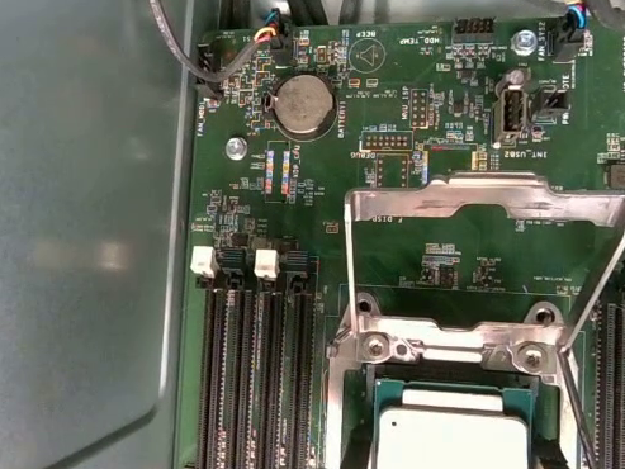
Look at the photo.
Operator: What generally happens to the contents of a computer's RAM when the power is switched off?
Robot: The contents are lost, because ordinary RAM is volatile memory.
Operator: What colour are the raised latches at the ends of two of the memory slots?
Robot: The raised latches are white.
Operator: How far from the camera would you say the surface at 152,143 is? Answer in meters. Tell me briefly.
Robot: I'd estimate 0.152 m.
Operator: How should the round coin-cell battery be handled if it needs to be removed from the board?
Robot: With the power disconnected, it should be eased gently out of its holder without using a metal tool that could short its contacts.
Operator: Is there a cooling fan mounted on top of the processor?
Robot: No, there is not.
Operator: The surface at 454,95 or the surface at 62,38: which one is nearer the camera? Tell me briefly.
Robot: The surface at 62,38 is closer.
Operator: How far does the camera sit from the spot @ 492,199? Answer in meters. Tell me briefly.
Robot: About 0.105 m from the camera.
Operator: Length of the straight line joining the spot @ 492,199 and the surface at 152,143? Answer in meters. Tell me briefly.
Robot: Just about 0.100 m.
